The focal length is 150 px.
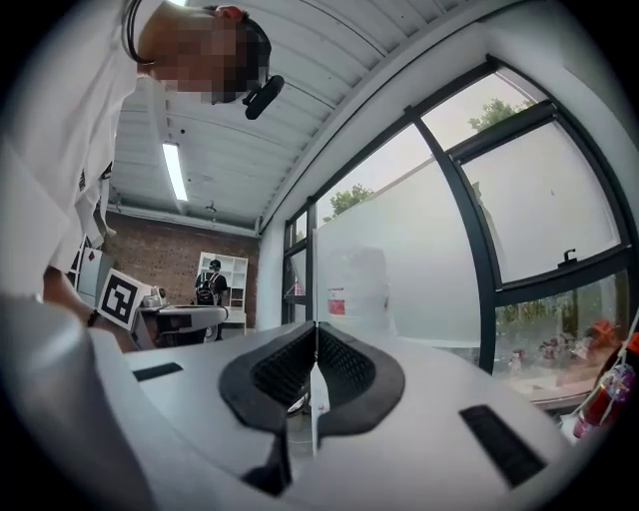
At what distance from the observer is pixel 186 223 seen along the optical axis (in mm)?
2601

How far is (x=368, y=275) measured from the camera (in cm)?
50.1

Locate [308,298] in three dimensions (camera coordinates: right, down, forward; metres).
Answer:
(-0.130, 0.592, 1.805)

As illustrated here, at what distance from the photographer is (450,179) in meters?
0.658

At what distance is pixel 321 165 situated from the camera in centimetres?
165.7

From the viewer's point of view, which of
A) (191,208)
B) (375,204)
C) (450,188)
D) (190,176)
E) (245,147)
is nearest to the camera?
(450,188)

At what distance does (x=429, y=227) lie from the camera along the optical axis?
0.834 metres

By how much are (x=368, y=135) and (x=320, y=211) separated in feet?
3.730

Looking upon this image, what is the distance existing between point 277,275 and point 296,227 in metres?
1.004

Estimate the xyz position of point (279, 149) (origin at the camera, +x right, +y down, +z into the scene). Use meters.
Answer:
(-0.504, -1.304, 1.678)

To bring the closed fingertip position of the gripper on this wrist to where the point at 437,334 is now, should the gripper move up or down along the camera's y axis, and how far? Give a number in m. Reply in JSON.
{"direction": "down", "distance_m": 0.448}

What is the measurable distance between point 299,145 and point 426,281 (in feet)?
6.421

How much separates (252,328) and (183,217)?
9.374 feet

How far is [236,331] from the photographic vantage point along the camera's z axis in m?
2.742

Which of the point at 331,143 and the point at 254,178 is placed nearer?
the point at 331,143

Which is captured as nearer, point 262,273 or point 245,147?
point 245,147

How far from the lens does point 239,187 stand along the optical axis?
7.555 feet

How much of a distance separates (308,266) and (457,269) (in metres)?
1.553

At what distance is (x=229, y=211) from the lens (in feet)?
9.780

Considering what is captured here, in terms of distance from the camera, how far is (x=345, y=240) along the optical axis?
1528 millimetres

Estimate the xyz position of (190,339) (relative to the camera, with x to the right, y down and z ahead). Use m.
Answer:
(-0.204, 0.142, 0.175)

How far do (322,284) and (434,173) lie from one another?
5.023 feet

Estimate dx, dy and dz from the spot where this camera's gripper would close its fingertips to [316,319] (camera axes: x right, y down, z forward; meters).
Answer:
(-0.024, 0.797, 1.649)

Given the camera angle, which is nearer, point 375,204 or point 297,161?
point 375,204

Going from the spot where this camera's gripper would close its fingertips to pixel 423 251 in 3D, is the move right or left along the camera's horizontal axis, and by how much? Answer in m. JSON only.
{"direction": "right", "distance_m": 0.686}

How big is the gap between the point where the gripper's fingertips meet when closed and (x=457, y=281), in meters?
0.959

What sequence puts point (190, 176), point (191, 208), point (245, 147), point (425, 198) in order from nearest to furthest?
point (425, 198) < point (245, 147) < point (190, 176) < point (191, 208)
